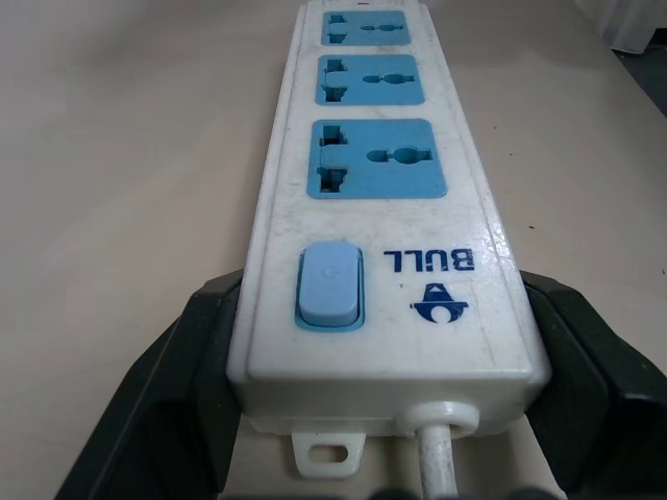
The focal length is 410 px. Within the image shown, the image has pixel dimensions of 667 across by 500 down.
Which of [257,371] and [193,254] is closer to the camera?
[257,371]

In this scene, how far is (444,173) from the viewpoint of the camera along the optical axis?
0.099 metres

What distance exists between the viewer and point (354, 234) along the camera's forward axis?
0.285ft

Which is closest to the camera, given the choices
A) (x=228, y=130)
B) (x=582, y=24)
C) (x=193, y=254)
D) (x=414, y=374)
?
(x=414, y=374)

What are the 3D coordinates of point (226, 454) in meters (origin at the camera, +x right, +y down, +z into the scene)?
(-0.019, 0.036, 0.072)

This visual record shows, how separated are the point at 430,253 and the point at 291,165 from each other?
0.141 ft

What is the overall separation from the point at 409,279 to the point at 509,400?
28mm

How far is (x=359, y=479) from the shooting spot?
0.282 ft

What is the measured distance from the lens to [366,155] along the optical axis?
0.104m

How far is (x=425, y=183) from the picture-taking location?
0.316ft

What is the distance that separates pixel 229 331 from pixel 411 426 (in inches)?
1.50

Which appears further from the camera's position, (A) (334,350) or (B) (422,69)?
(B) (422,69)

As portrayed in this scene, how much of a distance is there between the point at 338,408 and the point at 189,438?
27 mm

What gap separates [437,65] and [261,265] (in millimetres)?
92

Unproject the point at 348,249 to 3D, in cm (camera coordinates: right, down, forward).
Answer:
(0.3, 0.0, 8.1)

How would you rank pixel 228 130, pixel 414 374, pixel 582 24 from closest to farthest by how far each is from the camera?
pixel 414 374, pixel 228 130, pixel 582 24

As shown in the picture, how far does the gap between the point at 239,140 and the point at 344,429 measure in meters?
0.120

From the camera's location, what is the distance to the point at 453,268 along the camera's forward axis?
0.080 m

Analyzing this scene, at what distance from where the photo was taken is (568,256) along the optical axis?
0.399 feet

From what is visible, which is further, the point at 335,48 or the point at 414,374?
the point at 335,48

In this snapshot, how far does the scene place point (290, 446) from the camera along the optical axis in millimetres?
89

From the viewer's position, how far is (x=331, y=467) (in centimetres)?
8.4

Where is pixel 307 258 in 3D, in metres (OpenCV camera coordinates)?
(-0.005, 0.001, 0.080)
